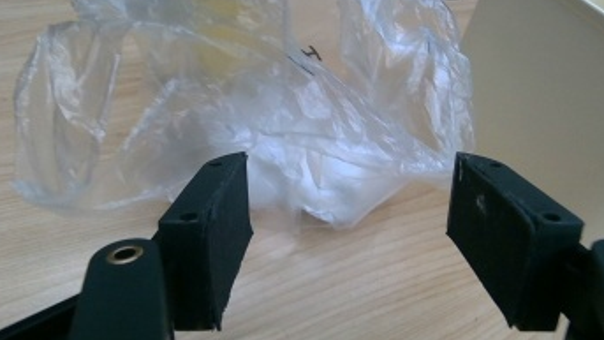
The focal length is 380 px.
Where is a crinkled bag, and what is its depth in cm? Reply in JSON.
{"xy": [289, 44], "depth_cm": 15.7}
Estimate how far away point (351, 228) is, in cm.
24.6
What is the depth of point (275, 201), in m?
0.241
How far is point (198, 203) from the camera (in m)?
0.076
